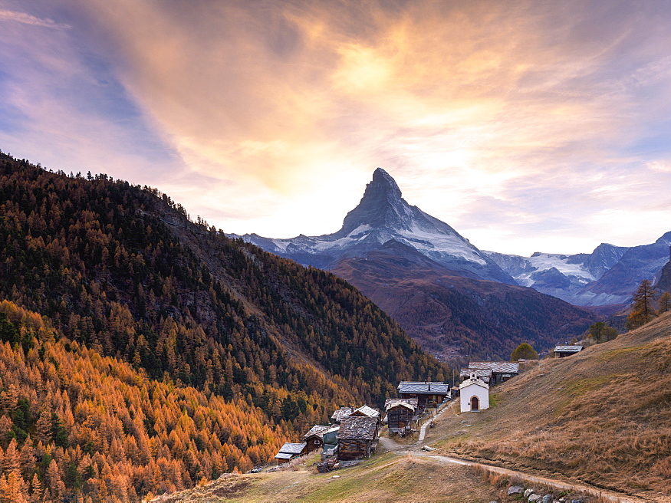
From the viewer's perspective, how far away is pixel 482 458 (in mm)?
40192

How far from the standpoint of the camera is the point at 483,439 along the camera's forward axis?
167ft

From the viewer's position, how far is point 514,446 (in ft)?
131

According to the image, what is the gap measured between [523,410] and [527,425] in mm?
10816

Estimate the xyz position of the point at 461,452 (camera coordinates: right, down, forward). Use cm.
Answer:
(1410, 2241, 4530)

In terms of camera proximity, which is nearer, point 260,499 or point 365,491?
point 365,491

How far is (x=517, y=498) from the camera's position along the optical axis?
2817 centimetres

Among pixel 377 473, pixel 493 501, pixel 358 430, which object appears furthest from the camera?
pixel 358 430

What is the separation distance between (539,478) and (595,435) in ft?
32.4

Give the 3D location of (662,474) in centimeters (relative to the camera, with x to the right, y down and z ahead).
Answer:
(2213, 1506, 2708)

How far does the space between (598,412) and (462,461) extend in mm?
16118

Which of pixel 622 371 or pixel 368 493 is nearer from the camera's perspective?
pixel 368 493

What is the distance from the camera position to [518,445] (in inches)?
1594

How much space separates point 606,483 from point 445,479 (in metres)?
12.7

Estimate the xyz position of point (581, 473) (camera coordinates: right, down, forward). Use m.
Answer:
(18.45, 16.61, 30.11)

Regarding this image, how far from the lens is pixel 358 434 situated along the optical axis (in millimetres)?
66062

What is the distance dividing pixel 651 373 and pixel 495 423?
73.6ft

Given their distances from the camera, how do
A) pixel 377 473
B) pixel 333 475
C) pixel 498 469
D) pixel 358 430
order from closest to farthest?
pixel 498 469 < pixel 377 473 < pixel 333 475 < pixel 358 430

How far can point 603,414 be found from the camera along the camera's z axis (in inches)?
1646

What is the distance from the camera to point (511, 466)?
115ft

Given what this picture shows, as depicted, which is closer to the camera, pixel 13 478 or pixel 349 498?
pixel 349 498

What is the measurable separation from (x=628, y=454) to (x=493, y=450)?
42.2 feet

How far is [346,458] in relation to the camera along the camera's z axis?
6474cm
